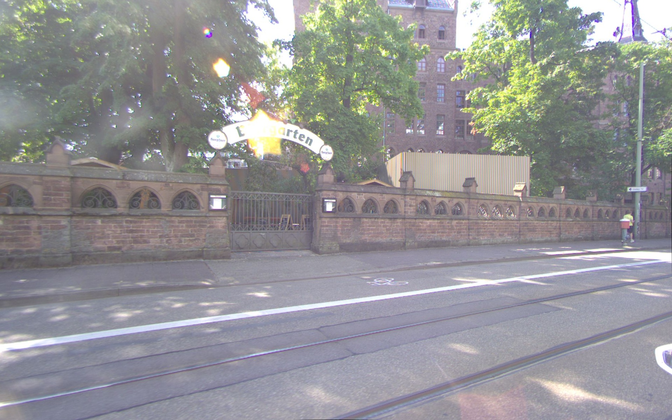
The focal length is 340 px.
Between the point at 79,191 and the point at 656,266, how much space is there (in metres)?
15.7

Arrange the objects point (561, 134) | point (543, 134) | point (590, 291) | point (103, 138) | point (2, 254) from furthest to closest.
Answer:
point (543, 134) → point (561, 134) → point (103, 138) → point (2, 254) → point (590, 291)

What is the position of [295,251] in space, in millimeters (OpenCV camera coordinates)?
(-1372, 1196, 10881)

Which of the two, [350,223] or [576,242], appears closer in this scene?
[350,223]

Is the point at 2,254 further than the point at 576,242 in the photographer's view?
No

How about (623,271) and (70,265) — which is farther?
(623,271)

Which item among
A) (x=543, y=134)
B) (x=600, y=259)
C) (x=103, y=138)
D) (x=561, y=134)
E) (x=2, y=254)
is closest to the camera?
(x=2, y=254)

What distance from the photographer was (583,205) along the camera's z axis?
19.8 meters

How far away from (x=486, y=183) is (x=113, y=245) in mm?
17688

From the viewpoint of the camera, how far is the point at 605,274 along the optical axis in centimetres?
858

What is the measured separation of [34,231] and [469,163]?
726 inches

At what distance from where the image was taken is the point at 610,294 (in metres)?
6.48

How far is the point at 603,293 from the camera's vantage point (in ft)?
21.4

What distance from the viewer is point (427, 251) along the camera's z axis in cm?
1200

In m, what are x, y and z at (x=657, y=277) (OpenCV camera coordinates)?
(7.53, 1.48, 8.13)

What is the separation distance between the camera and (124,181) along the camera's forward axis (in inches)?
339

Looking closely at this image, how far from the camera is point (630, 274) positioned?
341 inches

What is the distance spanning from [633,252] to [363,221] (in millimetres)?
11476

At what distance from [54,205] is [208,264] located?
359 cm

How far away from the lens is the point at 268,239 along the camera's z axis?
1109 cm

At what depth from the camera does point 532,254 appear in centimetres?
1291

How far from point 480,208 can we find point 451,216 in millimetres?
4273

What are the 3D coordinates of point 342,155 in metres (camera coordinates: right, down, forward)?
(0.14, -2.28, 14.30)
